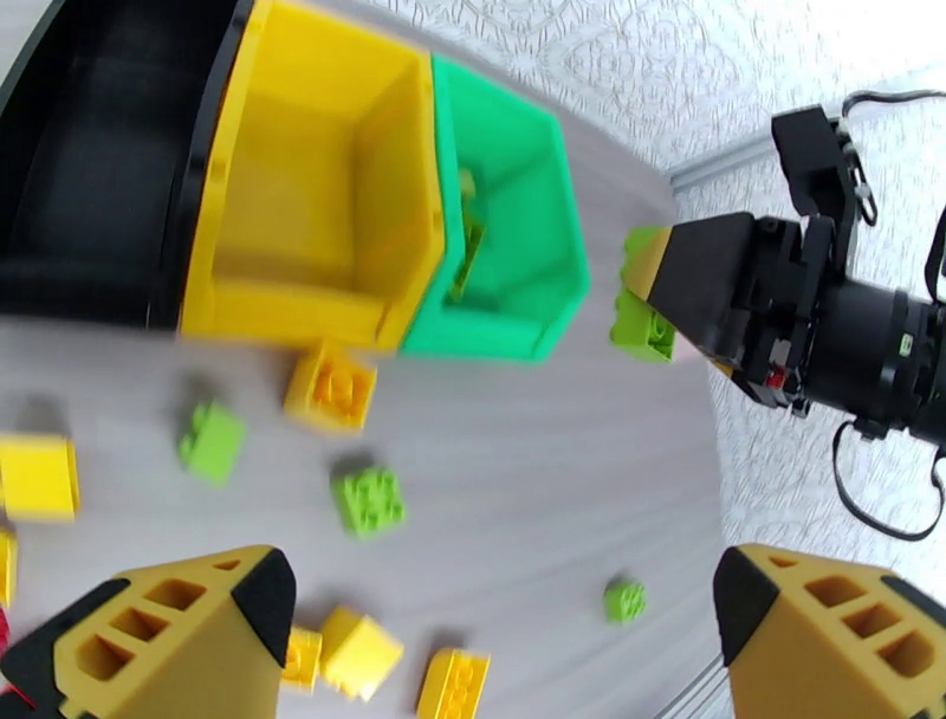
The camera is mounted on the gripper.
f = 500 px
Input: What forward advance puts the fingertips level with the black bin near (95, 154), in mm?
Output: 157
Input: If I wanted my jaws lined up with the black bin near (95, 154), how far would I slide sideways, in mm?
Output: left by 218
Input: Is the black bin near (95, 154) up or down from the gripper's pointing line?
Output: up
